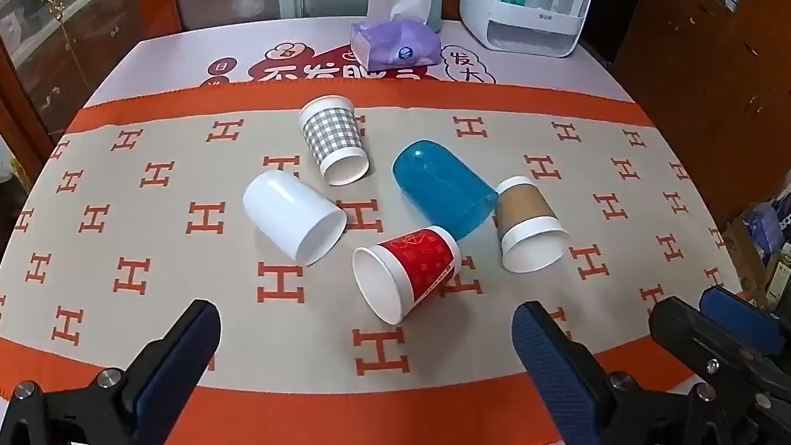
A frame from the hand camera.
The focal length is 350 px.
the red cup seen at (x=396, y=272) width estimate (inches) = 2.2
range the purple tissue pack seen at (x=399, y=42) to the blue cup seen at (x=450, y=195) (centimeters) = 33.2
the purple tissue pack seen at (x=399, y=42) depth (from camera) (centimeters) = 53.6
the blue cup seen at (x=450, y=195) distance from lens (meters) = 0.331
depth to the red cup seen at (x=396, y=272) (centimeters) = 26.8
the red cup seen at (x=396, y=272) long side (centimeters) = 9.5
